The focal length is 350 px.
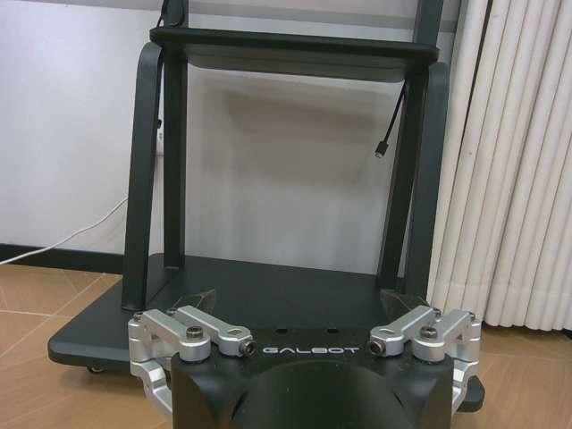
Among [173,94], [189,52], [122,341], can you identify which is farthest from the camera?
[173,94]

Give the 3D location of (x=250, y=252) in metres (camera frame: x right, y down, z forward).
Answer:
(-0.088, 0.096, 0.963)

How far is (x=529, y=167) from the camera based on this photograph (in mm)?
738

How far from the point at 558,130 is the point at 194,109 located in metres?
0.81

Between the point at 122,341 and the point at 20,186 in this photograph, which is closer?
the point at 122,341

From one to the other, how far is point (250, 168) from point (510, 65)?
608mm

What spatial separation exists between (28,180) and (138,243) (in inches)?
20.78

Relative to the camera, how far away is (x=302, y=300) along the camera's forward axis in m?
0.74

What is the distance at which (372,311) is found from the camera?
2.362 feet

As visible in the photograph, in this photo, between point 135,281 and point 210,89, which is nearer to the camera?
point 135,281

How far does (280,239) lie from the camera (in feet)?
3.12

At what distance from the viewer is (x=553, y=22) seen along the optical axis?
26.73 inches

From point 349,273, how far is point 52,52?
36.27 inches

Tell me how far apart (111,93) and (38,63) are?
0.617 feet

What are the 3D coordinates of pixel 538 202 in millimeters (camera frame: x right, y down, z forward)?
(557, -33, 755)

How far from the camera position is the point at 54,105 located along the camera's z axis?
879 millimetres

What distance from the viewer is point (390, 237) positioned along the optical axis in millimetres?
810

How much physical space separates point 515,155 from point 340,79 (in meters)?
0.42

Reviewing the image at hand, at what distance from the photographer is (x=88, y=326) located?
595 mm

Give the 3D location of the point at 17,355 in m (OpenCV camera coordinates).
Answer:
(-0.483, 0.251, 0.630)

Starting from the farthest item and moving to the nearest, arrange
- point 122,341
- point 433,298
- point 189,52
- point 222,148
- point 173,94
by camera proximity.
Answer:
point 222,148
point 433,298
point 173,94
point 189,52
point 122,341

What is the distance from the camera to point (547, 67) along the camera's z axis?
27.26 inches
